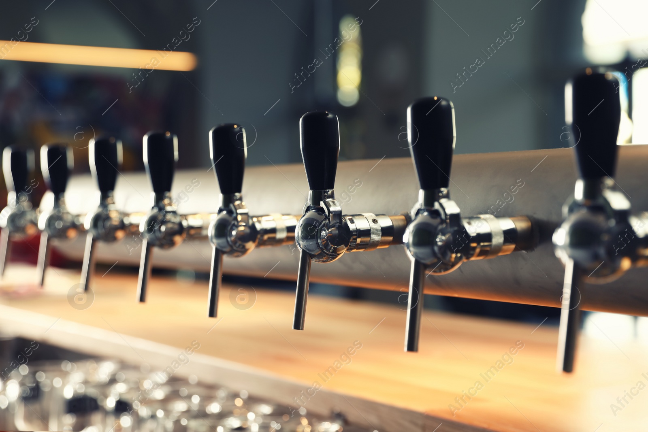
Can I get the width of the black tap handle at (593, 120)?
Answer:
Approx. 43mm.
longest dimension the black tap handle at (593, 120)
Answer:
Approx. 90mm.
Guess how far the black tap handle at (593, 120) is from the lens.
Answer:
Approx. 856mm.
